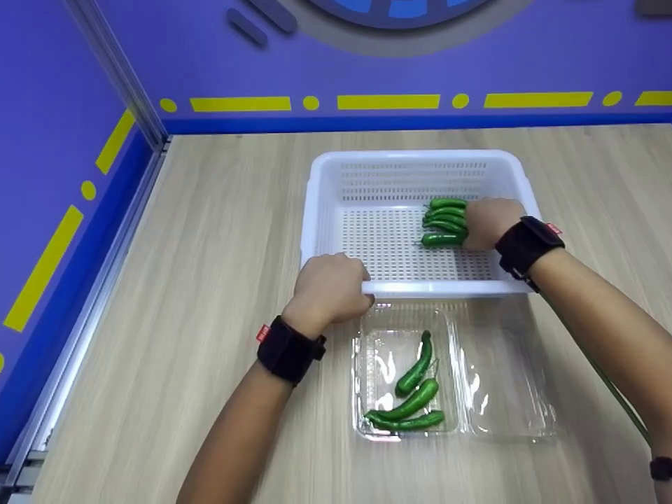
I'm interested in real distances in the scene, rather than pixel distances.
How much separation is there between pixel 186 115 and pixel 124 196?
22.5 cm

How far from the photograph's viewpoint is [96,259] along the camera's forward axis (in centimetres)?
71.7

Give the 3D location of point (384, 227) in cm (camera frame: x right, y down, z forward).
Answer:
(8.8, -4.4, 66.5)

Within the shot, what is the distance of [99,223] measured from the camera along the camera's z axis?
0.72m

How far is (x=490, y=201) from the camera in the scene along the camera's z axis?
1.762 feet

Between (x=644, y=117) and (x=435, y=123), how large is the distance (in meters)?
0.45

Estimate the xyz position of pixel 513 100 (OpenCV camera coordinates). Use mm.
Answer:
(377, -323, 765)

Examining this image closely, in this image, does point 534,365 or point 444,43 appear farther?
point 444,43

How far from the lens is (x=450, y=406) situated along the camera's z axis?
1.621 feet

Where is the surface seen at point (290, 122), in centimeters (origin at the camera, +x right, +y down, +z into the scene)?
(-10.1, -29.2, 83.2)

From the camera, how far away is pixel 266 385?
41.7 cm

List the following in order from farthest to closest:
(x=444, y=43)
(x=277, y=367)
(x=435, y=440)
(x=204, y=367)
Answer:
(x=444, y=43) → (x=204, y=367) → (x=435, y=440) → (x=277, y=367)

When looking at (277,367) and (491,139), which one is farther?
(491,139)

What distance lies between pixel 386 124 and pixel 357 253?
0.34 meters

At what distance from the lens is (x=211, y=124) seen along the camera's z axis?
854mm

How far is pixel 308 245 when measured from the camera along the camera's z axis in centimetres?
53.7

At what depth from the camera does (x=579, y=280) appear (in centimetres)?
40.3

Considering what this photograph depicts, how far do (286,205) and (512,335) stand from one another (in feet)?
1.48

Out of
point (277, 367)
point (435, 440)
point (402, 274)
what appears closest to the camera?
point (277, 367)

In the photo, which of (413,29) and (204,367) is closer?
(204,367)

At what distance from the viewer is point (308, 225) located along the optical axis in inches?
21.98

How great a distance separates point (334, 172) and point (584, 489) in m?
0.56

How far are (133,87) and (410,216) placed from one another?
0.63 meters
